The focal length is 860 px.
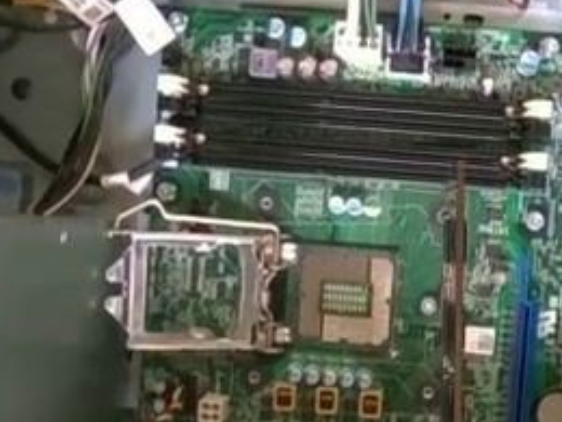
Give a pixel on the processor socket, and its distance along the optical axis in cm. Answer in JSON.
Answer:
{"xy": [346, 295], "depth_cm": 36.1}

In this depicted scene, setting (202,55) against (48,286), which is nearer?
(48,286)

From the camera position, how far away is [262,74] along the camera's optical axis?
1.184ft

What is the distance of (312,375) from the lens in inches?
14.00

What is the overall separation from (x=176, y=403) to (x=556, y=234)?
0.576ft

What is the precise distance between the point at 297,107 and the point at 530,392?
155mm

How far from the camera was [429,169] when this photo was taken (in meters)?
0.350

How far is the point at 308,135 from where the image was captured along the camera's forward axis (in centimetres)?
36.1

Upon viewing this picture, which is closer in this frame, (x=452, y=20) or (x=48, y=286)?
(x=48, y=286)

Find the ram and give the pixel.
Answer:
[461, 358]

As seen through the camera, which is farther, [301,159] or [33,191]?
[33,191]

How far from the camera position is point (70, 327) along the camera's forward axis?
0.321 metres

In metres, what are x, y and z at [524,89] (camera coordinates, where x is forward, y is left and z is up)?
(0.349, -0.101, 0.050)

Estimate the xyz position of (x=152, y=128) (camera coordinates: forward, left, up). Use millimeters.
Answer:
(382, 54, 35)

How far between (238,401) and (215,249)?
0.216ft

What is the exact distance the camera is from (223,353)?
371 millimetres

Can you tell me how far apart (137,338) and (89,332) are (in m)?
0.020

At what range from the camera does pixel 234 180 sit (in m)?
0.369

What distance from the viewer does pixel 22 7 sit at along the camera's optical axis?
1.178ft
